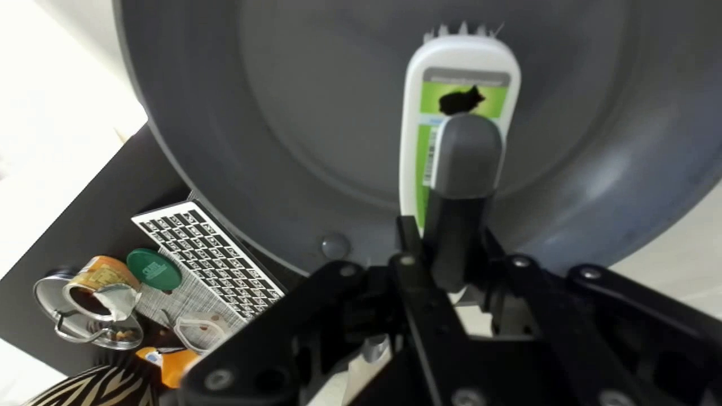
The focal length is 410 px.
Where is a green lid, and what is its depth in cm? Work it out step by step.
Pixel: (153, 269)
Edges: (128, 255), (180, 284)
Apparent size = √((180 − 128)² + (284 − 255)²) = 60 px
True size ≈ 9.0 cm
Distance from the camera = focal length × true size / apparent size = 410 × 9.0 / 60 = 61.5 cm
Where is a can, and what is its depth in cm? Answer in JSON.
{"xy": [112, 270], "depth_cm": 65.5}
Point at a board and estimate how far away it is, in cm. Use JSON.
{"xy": [209, 254], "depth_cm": 54.2}
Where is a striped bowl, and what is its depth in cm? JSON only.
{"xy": [96, 388], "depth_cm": 86.1}
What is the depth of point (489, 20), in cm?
16.4
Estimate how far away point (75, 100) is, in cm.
137.8
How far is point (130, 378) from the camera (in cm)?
88.7
